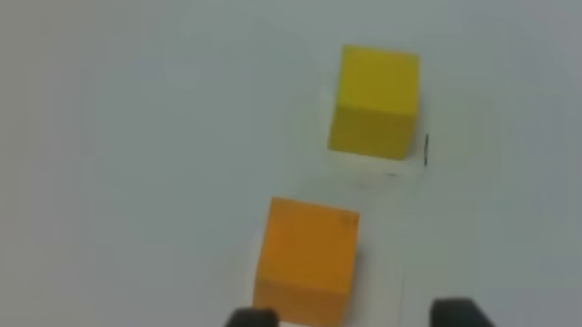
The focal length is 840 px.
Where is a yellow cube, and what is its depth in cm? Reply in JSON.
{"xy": [374, 100], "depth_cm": 41.1}
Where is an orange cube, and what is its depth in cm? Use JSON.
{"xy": [309, 262], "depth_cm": 35.4}
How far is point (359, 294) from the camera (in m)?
0.389
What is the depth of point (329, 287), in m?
0.351
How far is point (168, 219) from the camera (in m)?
0.400
